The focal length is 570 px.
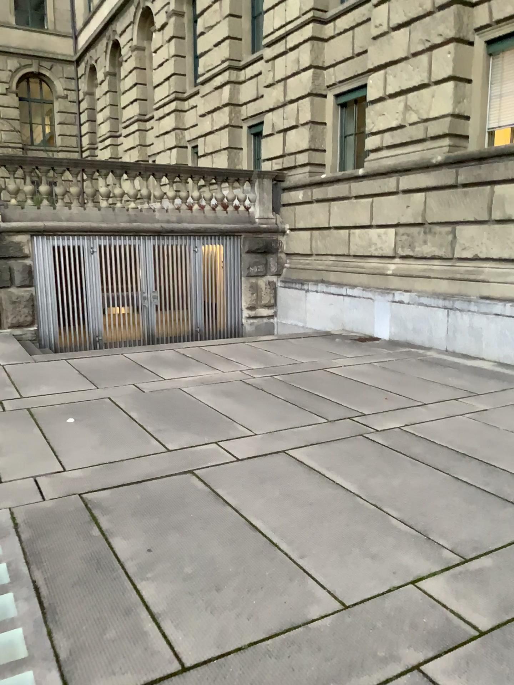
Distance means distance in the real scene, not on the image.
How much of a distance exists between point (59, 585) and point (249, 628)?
0.89 metres

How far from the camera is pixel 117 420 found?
482 cm

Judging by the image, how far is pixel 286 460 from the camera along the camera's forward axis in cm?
404

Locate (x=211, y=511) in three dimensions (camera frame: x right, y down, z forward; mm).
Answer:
(-255, 1013, 3266)

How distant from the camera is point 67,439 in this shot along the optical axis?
438cm

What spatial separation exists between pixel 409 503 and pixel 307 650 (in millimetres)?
1411

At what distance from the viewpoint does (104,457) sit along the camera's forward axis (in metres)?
4.02

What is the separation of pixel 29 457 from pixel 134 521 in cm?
128

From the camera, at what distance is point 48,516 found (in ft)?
10.3

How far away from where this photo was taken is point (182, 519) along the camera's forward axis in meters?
3.16

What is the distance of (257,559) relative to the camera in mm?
2766

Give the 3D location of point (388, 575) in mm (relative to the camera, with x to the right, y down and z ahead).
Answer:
(613, 1115, 2635)

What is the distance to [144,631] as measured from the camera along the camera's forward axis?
2.25m

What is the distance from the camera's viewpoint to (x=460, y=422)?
4766 millimetres

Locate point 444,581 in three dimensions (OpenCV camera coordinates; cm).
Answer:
(86, 112, 259)

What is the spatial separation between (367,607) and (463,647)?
401 mm
